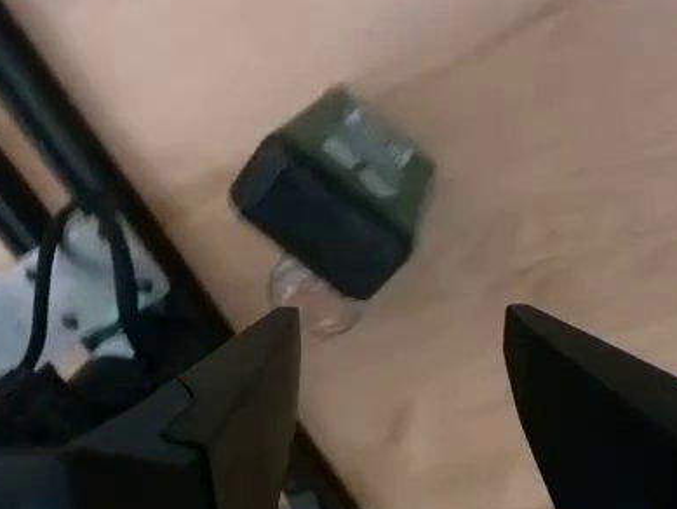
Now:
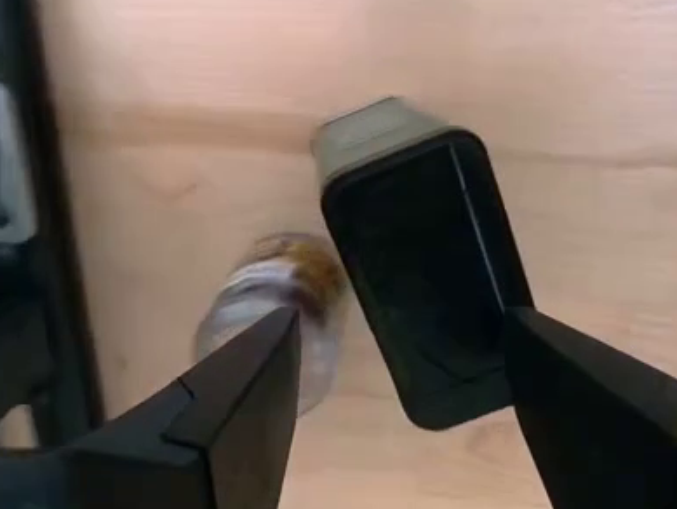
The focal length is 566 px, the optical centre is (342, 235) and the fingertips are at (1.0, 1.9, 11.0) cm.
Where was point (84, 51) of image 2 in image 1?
[147, 165]
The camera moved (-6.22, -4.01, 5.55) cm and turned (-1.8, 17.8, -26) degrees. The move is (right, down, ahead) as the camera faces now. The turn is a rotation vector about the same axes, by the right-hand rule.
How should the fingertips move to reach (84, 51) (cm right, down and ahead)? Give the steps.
Same point in image 1: (147, 165)
Lens distortion: small
With the camera's turn undone = (147, 165) rotated by (1.8, -17.8, 26) degrees = (-8, -2)
Disparity in x = -8 - 84 = -92 px
Pixels from centre = -8 - 342 = -350 px
Depth = (focal length · move right - pixels from centre · move ahead) / disparity = (566 · (-6.22) - (-350) · 5.55) / (-92) = (-3520.52 - (-1942.5)) / (-92) = -1578.02 / (-92) = 17.2 cm
Right of the camera = (x - centre x) · depth / focal length = (84 - 342) · 17.2 / 566 = -7.8 cm
Down from the camera = (y - centre y) · depth / focal length = (51 - 235) · 17.2 / 566 = -5.6 cm
Offset = (right, down, depth) - fingertips = (-7.8, -5.6, 17.2) - (1.0, 1.9, 11.0) = (-8.8, -7.5, 6.2) cm
Would the fingertips close on that exact spot? no
